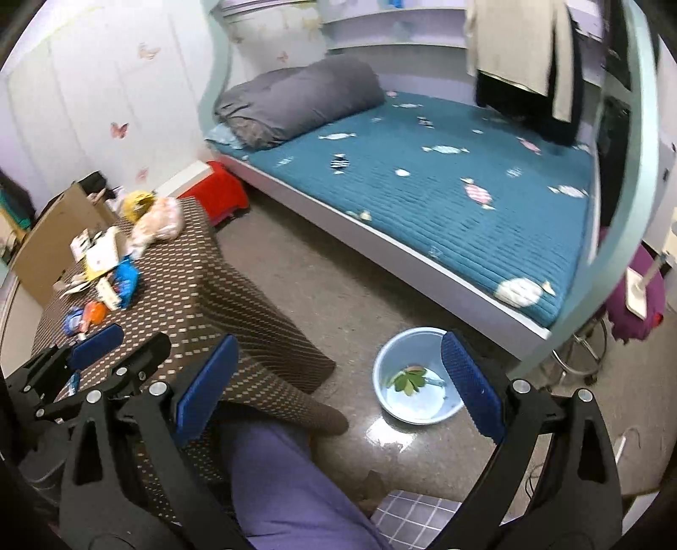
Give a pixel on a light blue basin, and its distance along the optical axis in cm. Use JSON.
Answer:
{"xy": [394, 360], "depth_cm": 69.4}

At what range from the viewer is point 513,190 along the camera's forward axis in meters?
0.66

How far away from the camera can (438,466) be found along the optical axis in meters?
0.57

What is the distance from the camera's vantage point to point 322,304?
104.7 centimetres

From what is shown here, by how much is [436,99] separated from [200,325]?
1.73 meters

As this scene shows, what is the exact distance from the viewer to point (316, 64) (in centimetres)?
120.7

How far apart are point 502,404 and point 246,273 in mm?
1276

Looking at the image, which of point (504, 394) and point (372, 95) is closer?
point (504, 394)

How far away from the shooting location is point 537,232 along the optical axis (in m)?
0.53

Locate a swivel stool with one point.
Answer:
(584, 356)

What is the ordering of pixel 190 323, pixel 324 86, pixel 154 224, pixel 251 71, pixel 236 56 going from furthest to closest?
pixel 251 71, pixel 236 56, pixel 324 86, pixel 154 224, pixel 190 323

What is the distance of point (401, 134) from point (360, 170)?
0.36 meters

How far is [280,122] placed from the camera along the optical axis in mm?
1087

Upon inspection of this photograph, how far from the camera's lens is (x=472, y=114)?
3.666 ft

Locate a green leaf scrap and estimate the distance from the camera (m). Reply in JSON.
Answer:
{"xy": [412, 377], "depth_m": 0.770}

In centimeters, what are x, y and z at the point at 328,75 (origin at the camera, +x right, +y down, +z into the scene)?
(-6.3, -99.7, 115.0)

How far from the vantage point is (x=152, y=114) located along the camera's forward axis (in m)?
1.09

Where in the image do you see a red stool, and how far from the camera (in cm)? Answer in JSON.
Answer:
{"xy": [216, 191], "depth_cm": 135.6}

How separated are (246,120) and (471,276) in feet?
3.79

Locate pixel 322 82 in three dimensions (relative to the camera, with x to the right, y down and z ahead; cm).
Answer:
(-9.7, -93.4, 113.6)

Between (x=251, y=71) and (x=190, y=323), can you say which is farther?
(x=251, y=71)
